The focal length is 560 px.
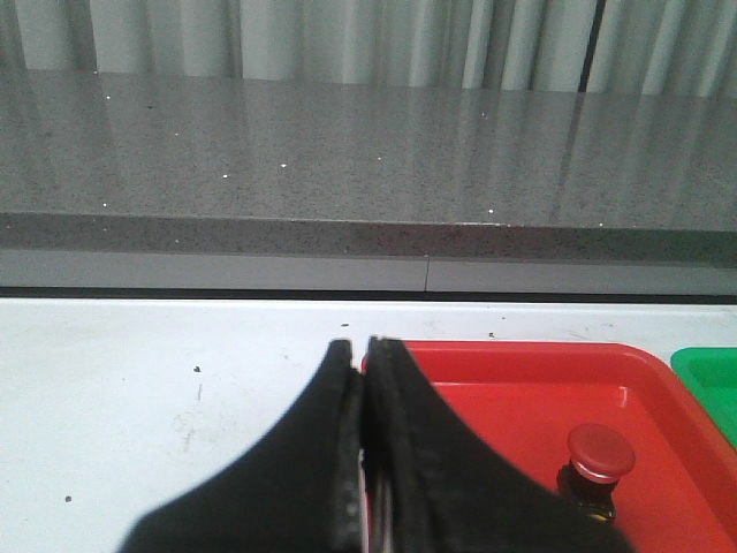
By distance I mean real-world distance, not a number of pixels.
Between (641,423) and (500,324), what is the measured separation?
0.526 ft

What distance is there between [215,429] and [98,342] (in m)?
0.167

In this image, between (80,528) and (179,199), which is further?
(179,199)

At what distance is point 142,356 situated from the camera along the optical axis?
20.10 inches

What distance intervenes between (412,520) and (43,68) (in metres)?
1.292

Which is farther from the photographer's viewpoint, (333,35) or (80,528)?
(333,35)

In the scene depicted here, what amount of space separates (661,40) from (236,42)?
836 mm

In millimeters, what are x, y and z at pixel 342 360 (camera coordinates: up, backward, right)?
(-22, -112, -5)

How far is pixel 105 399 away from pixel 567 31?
3.401 feet

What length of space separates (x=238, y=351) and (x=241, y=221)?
0.415 feet

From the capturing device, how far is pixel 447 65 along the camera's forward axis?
115.4 centimetres

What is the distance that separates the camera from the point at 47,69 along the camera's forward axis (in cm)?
111.9

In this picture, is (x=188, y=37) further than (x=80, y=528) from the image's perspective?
Yes

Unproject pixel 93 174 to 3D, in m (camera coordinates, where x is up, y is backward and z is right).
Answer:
(0.086, -0.638, -0.309)

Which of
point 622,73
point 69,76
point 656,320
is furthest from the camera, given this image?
point 622,73

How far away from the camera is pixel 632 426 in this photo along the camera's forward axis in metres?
0.453

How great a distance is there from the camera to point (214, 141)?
766 mm

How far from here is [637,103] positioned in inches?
43.42

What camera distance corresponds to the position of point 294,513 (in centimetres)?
6.2

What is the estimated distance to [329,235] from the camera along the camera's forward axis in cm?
56.7

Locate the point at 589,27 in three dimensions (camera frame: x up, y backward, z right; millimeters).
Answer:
(437, -1111, 428)

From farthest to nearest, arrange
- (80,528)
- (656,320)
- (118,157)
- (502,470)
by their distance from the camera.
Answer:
(118,157) → (656,320) → (80,528) → (502,470)

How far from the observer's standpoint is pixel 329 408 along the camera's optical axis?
0.295 ft
